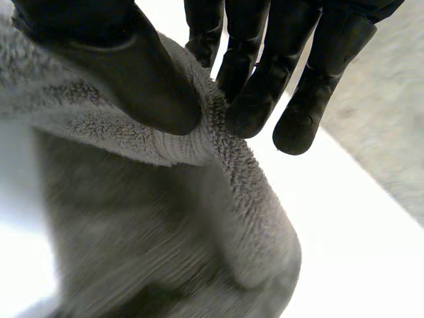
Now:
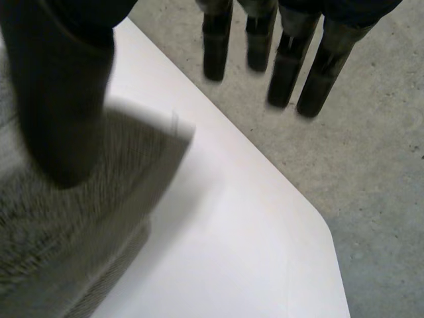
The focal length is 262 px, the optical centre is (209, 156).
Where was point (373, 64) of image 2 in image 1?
out of view
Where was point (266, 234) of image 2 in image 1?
[406, 269]
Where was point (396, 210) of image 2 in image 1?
out of view
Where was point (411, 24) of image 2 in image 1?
out of view
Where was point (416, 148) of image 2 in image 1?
out of view
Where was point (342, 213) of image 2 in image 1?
out of view
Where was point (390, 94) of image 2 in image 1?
out of view
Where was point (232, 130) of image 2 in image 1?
[370, 182]
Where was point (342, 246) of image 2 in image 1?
out of view
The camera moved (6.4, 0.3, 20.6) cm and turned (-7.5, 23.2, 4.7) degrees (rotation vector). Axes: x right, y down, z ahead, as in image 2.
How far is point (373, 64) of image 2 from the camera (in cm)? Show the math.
Match in image 1: out of view, so can't triangulate
Estimated depth ~ 42.9 cm
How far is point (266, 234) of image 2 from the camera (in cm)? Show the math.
Match in image 1: (406, 269)
Lens distortion: small
Without the rotation = (406, 269) rotated by (7.5, -23.2, -4.7) degrees = (274, 205)
Parallax in y = 205 - 234 = -29 px
Pixels from centre = 205 - 156 = 49 px
Depth = (focal length * move down - pixels from centre * move ahead) / parallax = (262 * 0.3 - 49 * 20.6) / (-29) = (78.6 - 1009.4) / (-29) = -930.8 / (-29) = 32.1 cm
